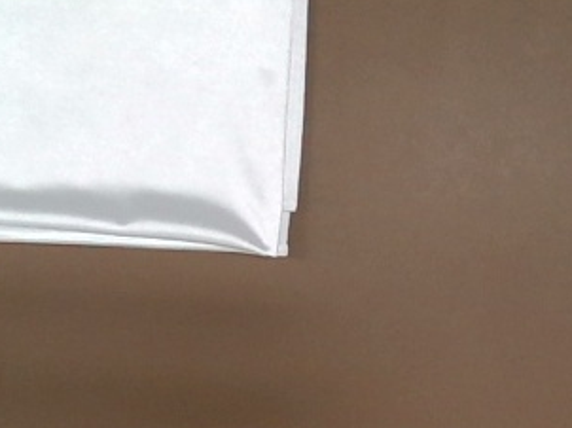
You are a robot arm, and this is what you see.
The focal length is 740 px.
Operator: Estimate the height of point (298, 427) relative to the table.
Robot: It's 0.0 centimeters up.
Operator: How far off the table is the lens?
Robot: The camera is at 62.3 centimeters.
